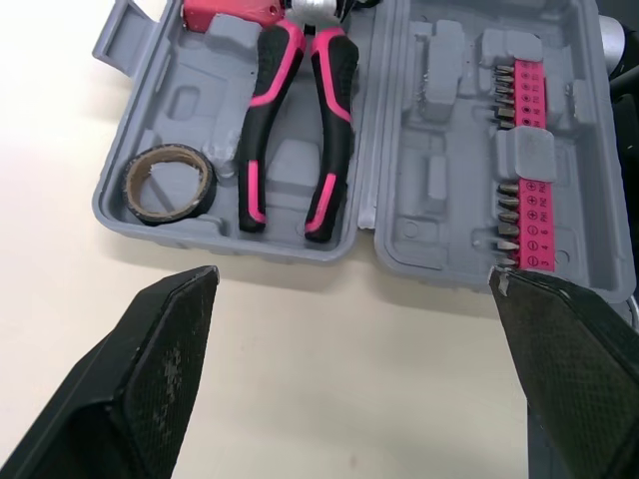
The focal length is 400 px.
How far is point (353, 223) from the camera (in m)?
0.176
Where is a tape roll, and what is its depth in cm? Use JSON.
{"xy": [165, 214], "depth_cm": 17.6}
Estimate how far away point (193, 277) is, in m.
0.086
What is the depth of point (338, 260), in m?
0.171
